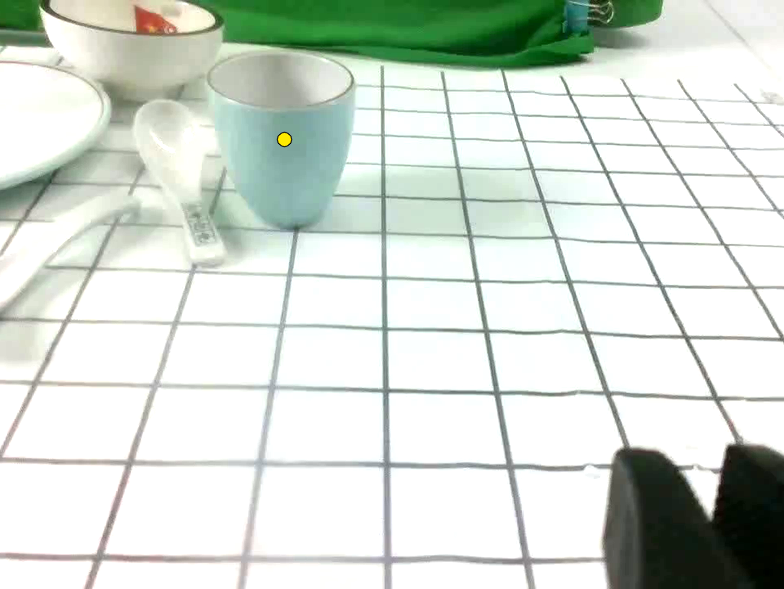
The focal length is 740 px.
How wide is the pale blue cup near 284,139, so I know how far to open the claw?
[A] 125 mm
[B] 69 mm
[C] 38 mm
B
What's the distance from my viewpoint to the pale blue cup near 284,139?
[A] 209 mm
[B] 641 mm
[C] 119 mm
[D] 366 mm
D
